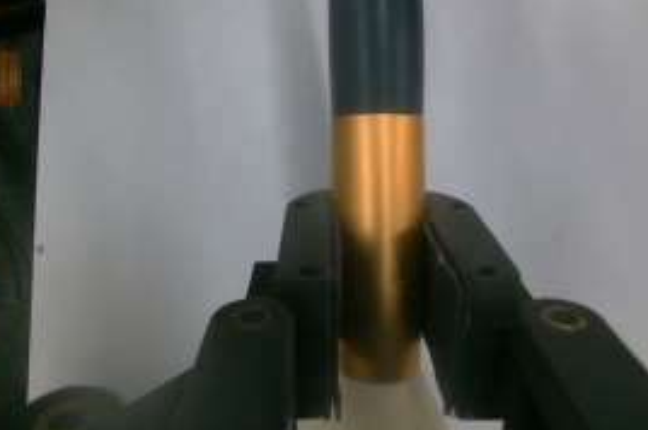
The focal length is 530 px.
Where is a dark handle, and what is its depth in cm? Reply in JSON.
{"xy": [375, 64], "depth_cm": 7.4}
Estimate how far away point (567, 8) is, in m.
0.173
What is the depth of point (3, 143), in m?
0.282
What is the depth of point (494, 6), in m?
0.175
